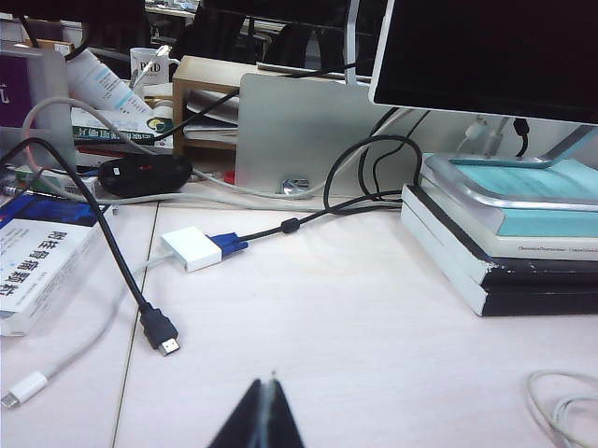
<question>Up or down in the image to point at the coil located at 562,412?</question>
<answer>Down.</answer>
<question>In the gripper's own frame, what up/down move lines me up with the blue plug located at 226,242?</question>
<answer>15.5 cm down.</answer>
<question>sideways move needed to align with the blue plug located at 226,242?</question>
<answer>8.0 cm left.</answer>
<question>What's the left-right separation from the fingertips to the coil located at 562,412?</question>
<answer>20.5 cm right.</answer>
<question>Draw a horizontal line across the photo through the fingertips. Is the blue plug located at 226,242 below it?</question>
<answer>No.</answer>
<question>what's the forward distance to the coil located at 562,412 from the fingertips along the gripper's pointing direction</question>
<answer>15.5 cm.</answer>
